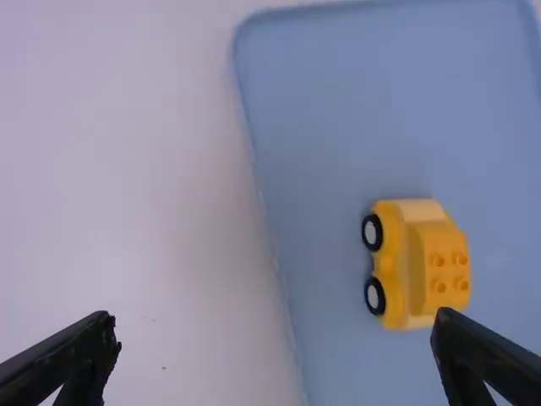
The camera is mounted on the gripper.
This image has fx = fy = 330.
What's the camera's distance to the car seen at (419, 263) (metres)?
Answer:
0.214 m
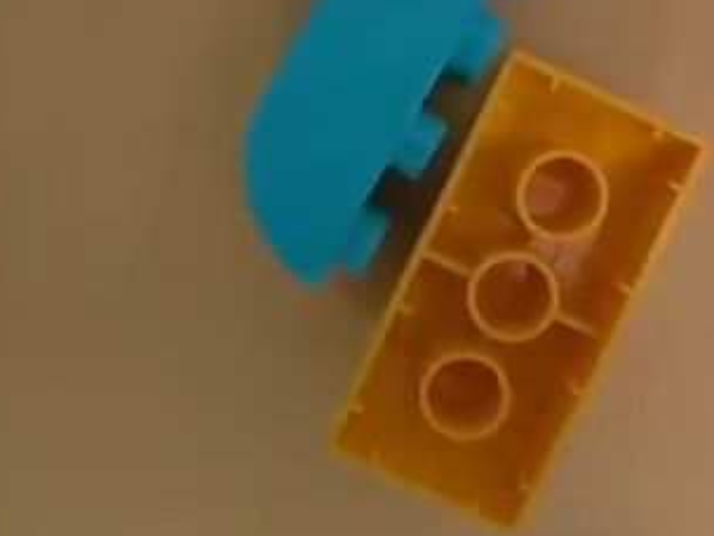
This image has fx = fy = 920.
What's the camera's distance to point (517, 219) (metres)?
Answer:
0.135 m
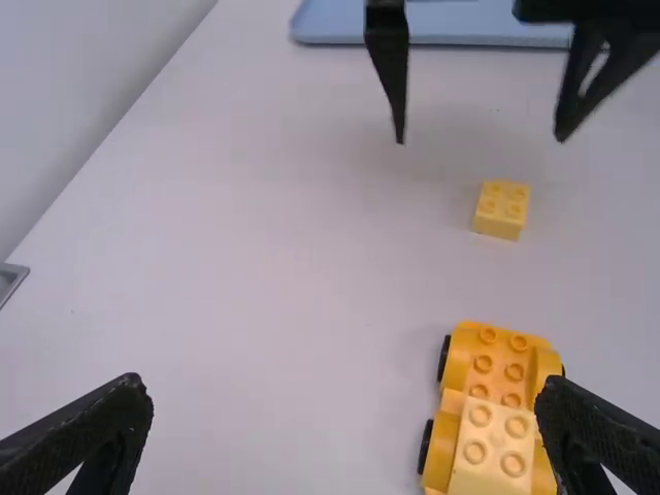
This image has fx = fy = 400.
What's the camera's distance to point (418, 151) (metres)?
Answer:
0.339 m
